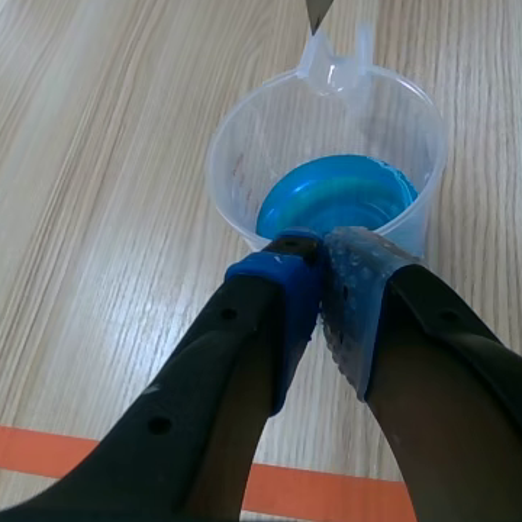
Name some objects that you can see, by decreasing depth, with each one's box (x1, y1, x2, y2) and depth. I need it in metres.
- blue round object: [257, 155, 418, 238]; 0.283 m
- clear plastic cup: [206, 26, 447, 257]; 0.256 m

